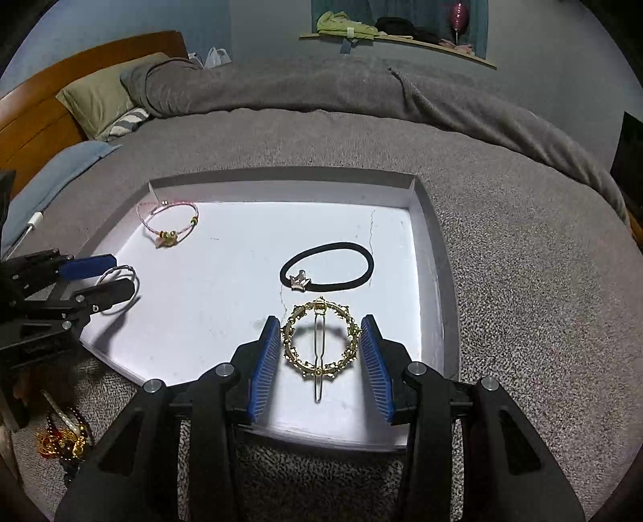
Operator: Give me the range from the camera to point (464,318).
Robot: Somewhere near 132mm.
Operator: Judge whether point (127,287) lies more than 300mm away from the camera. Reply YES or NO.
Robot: NO
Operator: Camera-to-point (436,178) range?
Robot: Close to 261mm.
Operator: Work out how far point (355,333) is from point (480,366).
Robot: It's about 77mm.
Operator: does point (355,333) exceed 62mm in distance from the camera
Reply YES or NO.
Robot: YES
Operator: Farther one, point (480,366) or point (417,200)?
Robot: Point (417,200) is the farther one.
